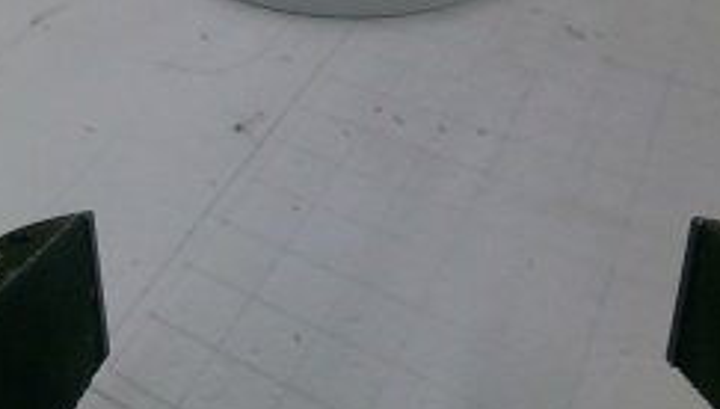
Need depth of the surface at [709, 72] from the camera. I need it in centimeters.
Approximately 26.6 cm

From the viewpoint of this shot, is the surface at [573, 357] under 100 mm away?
Nope

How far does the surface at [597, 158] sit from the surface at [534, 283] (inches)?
Approximately 2.4 in

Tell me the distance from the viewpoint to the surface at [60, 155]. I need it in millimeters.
Approximately 233 mm

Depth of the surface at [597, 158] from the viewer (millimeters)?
Approximately 236 mm

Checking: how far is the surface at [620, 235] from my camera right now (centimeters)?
Approximately 21.5 cm

